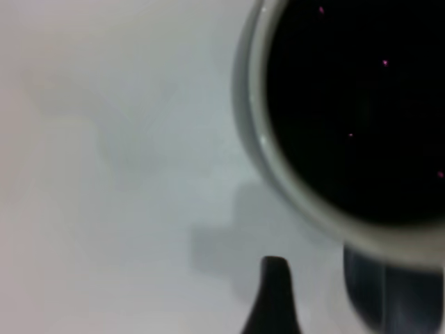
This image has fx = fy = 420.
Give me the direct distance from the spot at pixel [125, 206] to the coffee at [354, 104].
4.8 inches
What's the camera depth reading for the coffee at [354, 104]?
7.6 inches
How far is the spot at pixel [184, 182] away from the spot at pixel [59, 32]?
3.6 inches
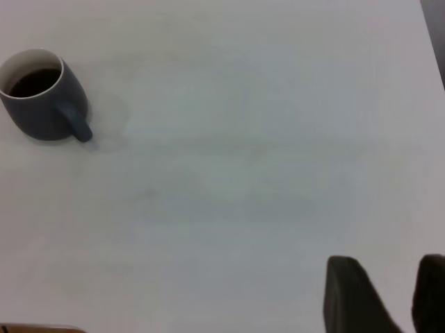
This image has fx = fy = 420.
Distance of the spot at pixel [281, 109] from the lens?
23.0 inches
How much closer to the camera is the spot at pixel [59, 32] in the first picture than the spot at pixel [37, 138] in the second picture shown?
13.8 inches
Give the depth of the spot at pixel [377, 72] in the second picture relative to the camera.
24.4 inches
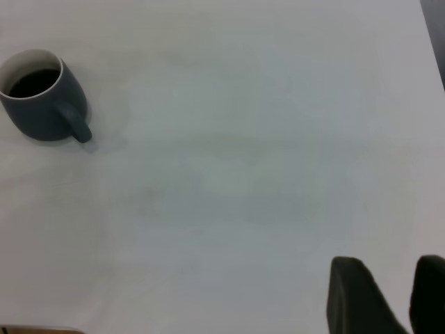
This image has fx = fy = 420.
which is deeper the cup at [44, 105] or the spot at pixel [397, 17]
the spot at pixel [397, 17]
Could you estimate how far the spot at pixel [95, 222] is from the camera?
19.7 inches
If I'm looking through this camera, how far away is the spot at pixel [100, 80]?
23.9 inches
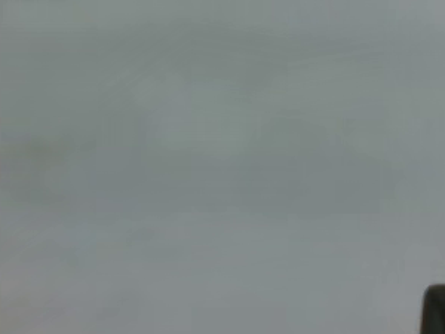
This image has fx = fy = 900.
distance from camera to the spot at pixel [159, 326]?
18.8 inches
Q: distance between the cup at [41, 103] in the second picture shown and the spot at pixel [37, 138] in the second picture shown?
3.1 inches
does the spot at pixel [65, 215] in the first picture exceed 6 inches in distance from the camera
yes
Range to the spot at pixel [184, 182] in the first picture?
8.2 inches
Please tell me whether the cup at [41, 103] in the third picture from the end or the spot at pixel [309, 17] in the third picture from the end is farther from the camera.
the spot at pixel [309, 17] in the third picture from the end
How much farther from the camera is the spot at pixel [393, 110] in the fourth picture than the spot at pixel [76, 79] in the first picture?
13.1 inches
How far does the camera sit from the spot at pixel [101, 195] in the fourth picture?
19.9 inches
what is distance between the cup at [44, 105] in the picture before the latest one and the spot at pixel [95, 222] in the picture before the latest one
5.8 inches
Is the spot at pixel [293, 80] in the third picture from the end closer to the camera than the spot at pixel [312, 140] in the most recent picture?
no
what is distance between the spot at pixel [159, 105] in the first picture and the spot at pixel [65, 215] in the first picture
2.9 inches
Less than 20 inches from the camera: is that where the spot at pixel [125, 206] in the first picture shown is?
yes
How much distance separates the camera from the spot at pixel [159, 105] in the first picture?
8.1 inches
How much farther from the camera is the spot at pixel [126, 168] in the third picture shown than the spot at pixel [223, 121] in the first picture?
13.2 inches
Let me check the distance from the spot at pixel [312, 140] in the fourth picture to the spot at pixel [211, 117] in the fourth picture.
2.4 inches
